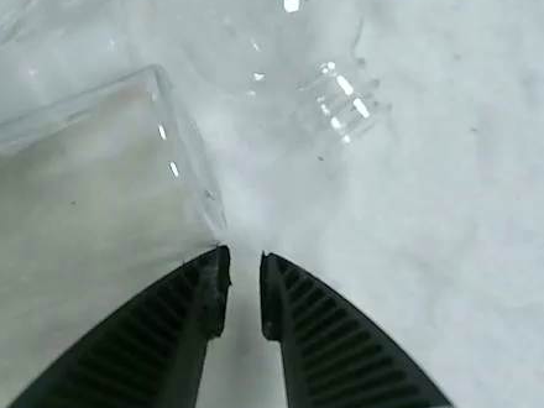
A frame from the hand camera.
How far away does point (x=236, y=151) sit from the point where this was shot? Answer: about 148 millimeters
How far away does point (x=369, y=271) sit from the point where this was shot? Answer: about 143 millimeters
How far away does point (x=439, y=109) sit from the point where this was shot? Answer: about 144 millimeters
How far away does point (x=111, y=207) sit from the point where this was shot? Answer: about 145 millimeters
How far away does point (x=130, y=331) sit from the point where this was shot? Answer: about 102 millimeters
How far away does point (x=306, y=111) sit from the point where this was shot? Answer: about 145 millimeters
